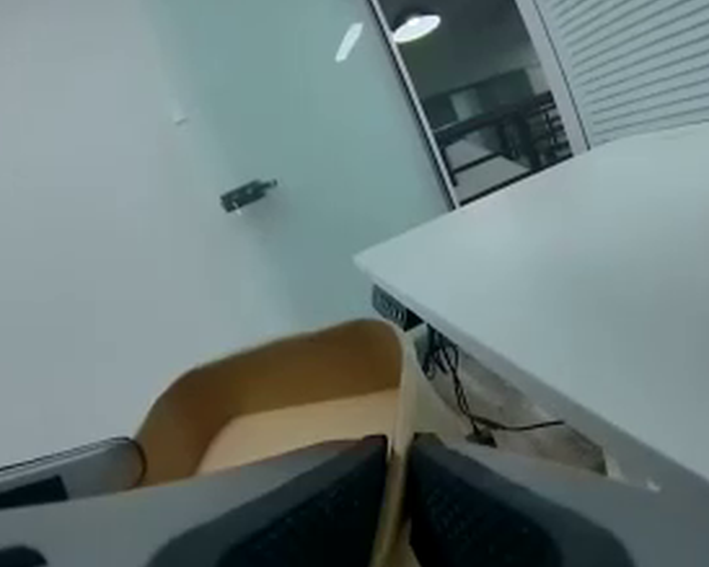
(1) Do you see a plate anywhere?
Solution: Nope.
